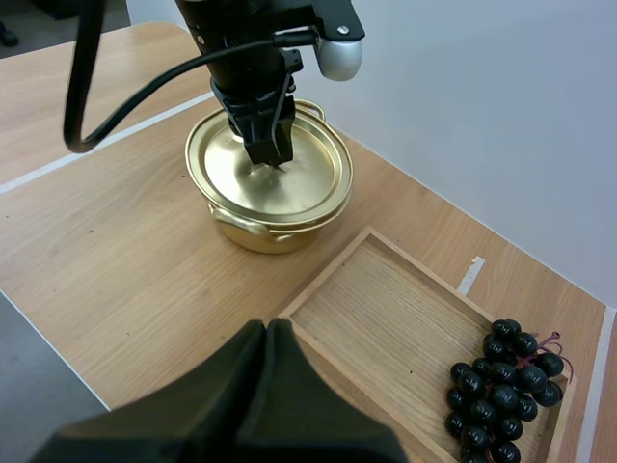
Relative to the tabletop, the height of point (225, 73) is 192 millimeters.
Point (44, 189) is 0 millimeters above the tabletop.
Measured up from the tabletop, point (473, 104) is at 134 millimeters.
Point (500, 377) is 53 millimeters above the tabletop.
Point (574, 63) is 214 millimeters above the tabletop.
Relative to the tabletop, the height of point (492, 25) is 213 millimeters.
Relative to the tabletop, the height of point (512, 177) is 82 millimeters.
